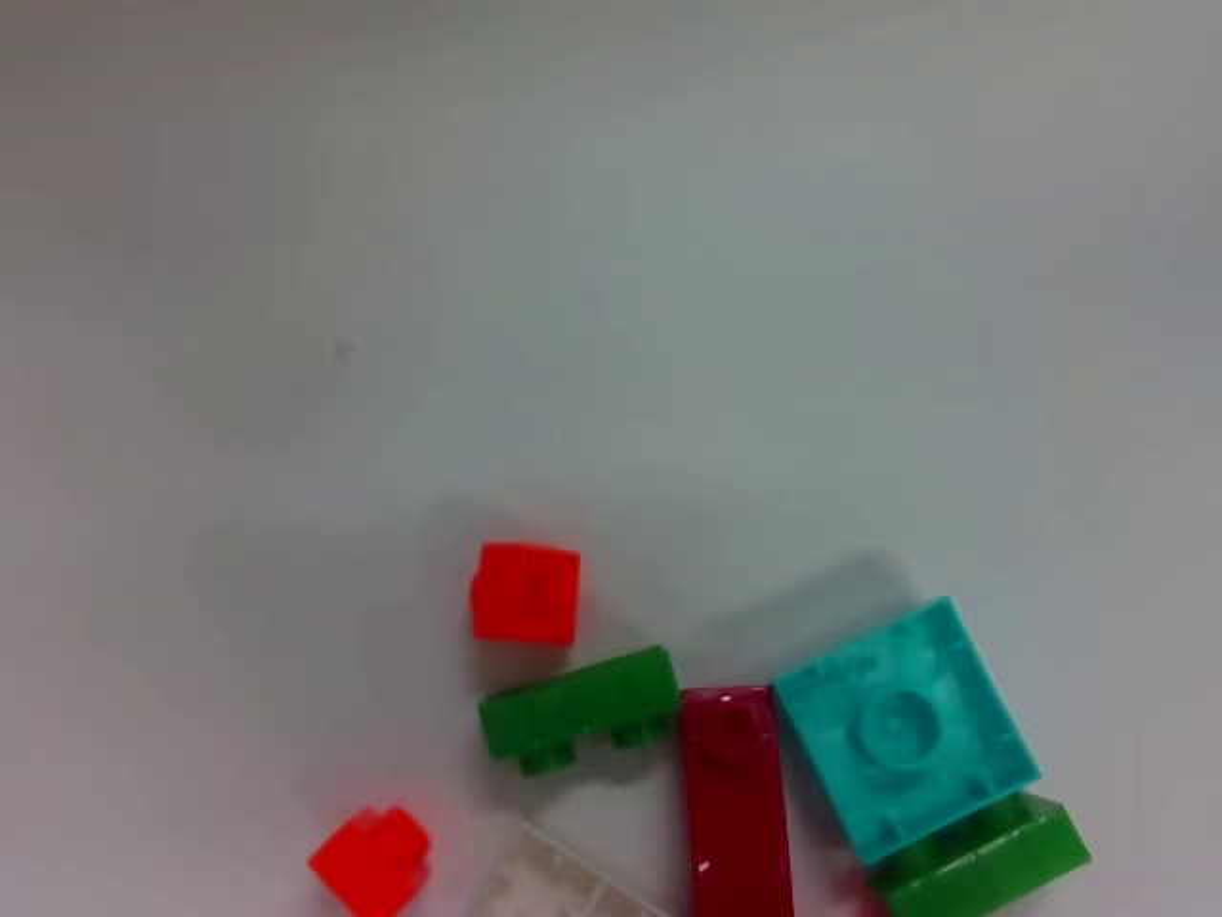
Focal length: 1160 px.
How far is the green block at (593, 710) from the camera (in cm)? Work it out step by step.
True size: about 3.1 cm
Opposite edges: (487, 743), (676, 686)
Size in pixels = sqrt((676 - 487)^2 + (743 - 686)^2) = 197 px
Depth = focal length * true size / size in pixels = 1160 * 3.1 / 197 = 18.3 cm
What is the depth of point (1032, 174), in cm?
20.9
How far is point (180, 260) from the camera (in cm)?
20.8
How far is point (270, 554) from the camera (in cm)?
20.1
